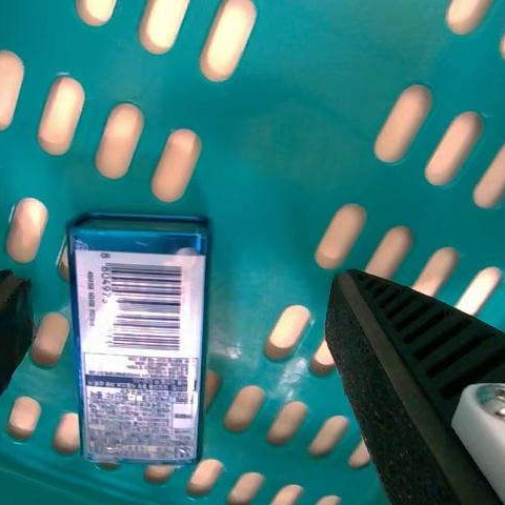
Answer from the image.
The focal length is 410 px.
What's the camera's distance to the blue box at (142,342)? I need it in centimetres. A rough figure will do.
Approx. 12 centimetres.
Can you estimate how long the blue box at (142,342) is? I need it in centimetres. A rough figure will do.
Approx. 8 centimetres.
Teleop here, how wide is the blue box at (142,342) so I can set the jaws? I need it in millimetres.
Approx. 38 millimetres.
